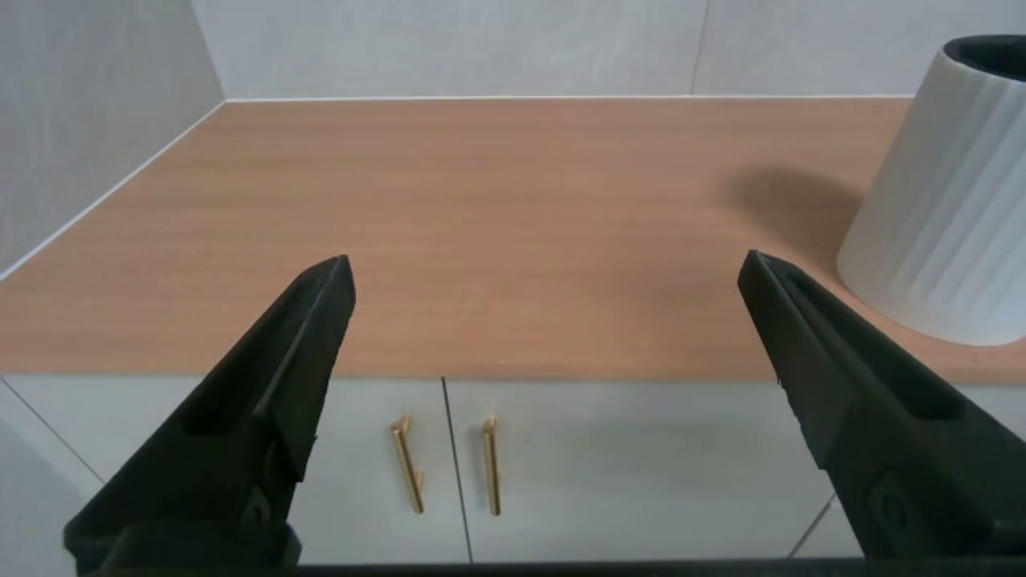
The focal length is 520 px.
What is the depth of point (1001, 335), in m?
0.416
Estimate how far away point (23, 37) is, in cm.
53.4
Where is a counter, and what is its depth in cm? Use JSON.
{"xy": [513, 225], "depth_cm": 56.1}
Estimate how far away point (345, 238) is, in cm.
54.3
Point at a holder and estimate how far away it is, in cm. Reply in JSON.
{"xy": [946, 193], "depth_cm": 37.5}
